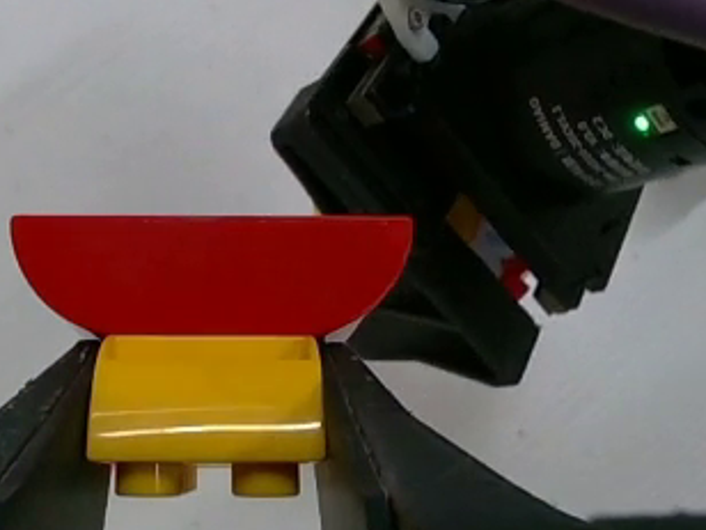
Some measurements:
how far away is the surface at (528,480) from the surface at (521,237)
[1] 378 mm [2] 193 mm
[2]
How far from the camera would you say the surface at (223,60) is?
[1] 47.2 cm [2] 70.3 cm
[1]
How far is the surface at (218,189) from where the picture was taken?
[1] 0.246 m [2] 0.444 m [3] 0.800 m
[2]
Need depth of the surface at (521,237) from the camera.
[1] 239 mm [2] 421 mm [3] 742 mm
[1]
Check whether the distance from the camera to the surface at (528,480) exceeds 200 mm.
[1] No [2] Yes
[2]
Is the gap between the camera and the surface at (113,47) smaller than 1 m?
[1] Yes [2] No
[1]
